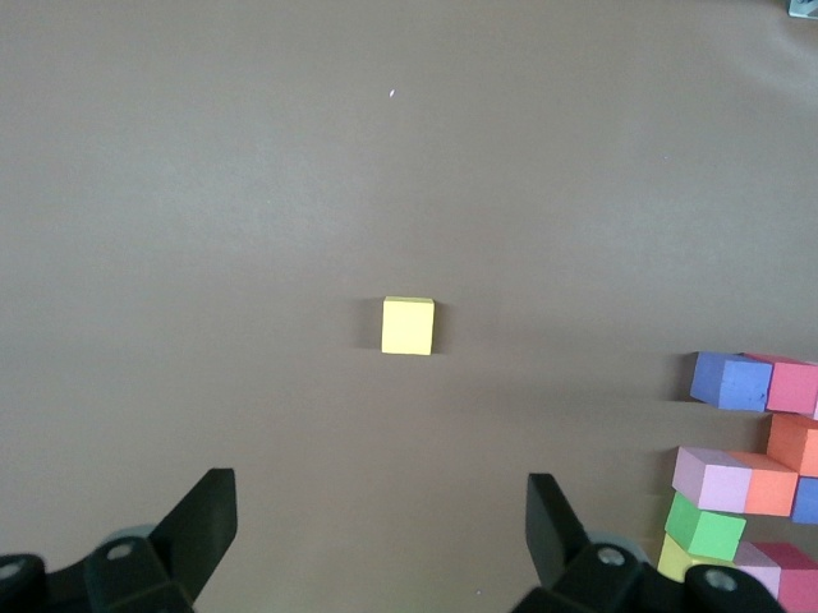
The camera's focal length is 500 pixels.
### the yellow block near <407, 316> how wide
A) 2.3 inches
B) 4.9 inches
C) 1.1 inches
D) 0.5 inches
A

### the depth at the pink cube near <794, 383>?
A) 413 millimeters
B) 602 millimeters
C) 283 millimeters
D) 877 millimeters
B

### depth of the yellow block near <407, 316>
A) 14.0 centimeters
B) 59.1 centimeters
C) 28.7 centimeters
B

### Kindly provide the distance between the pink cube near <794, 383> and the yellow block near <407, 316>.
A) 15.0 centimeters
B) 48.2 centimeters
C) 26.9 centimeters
B

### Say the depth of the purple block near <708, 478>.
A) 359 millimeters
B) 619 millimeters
B

